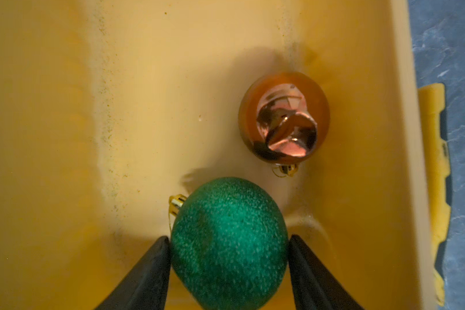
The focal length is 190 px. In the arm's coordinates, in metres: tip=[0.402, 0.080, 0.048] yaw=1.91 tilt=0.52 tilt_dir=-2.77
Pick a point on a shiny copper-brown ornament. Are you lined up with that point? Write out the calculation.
Shiny copper-brown ornament: pixel (284, 109)
Spot straight below the gripper: (241, 253)
Offset right in the picture ≈ 0.019 m
Offset up in the picture ≈ 0.065 m
Picture right, in the arm's axes = (cos(yaw), sin(yaw)) = (cos(1.91), sin(1.91)) = (-0.333, 0.943)
Picture up, in the arm's axes = (-sin(yaw), cos(yaw)) = (-0.943, -0.333)
Move = offset right × picture right + offset up × picture up = 0.019 × (-0.333, 0.943) + 0.065 × (-0.943, -0.333) = (-0.068, -0.004) m
Target = tip + move = (0.402, 0.080) + (-0.068, -0.004) = (0.334, 0.076) m
Distance to move = √((-0.068)² + (-0.004)²) = 0.068 m
Lined up (within 0.02 m)? 0.068 ≥ 0.02, so no
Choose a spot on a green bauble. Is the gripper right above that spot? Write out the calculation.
Green bauble: pixel (230, 229)
Spot straight below the gripper: (241, 253)
Offset right in the picture ≈ -0.004 m
Offset up in the picture ≈ 0.017 m
Picture right, in the arm's axes = (cos(yaw), sin(yaw)) = (cos(1.91), sin(1.91)) = (-0.333, 0.943)
Picture up, in the arm's axes = (-sin(yaw), cos(yaw)) = (-0.943, -0.333)
Move = offset right × picture right + offset up × picture up = -0.004 × (-0.333, 0.943) + 0.017 × (-0.943, -0.333) = (-0.015, -0.009) m
Target = tip + move = (0.402, 0.080) + (-0.015, -0.009) = (0.387, 0.071) m
Distance to move = √((-0.015)² + (-0.009)²) = 0.017 m
Lined up (within 0.02 m)? 0.017 < 0.02, so yes
